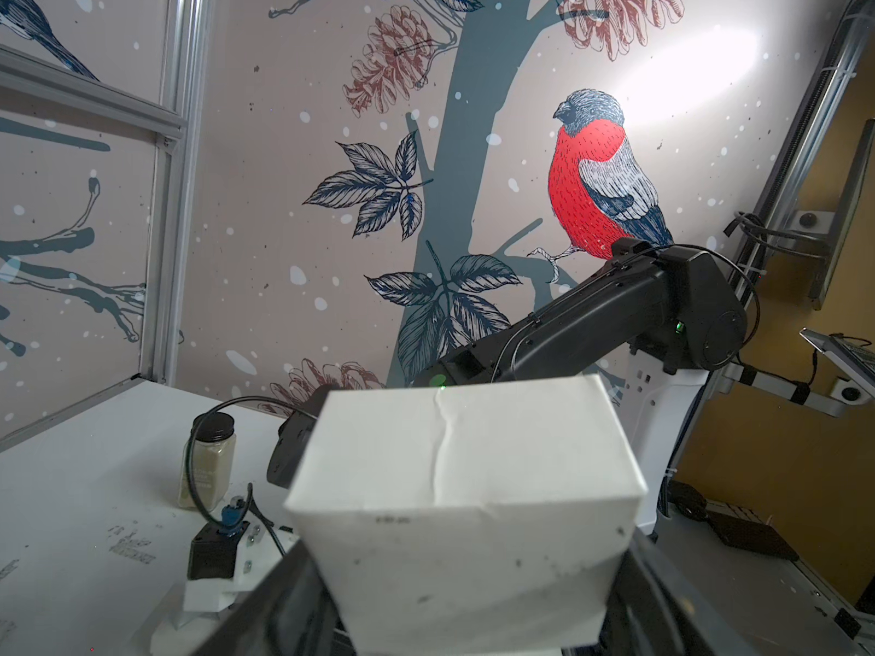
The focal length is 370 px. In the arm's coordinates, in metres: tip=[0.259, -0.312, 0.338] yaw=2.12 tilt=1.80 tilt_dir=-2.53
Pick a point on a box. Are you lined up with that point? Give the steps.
Box: pixel (462, 502)
Where the gripper would land if lowered vertically: (470, 529)
Offset right in the picture: about -0.007 m
Offset up in the picture: about -0.023 m (as if seen from straight overhead; perspective puts the point's pixel above the landing spot)
Picture right, in the arm's axes = (cos(yaw), sin(yaw)) = (cos(2.12), sin(2.12)) = (-0.522, 0.853)
Picture up, in the arm's axes = (-sin(yaw), cos(yaw)) = (-0.853, -0.522)
Move = offset right * picture right + offset up * picture up = -0.007 * (-0.522, 0.853) + (-0.023) * (-0.853, -0.522) = (0.023, 0.006) m
Goal = tip + move = (0.259, -0.312) + (0.023, 0.006) = (0.282, -0.306) m
Distance to move = sqrt(0.023^2 + 0.006^2) = 0.024 m
Lined up (within 0.02 m)? 0.024 >= 0.02, so no
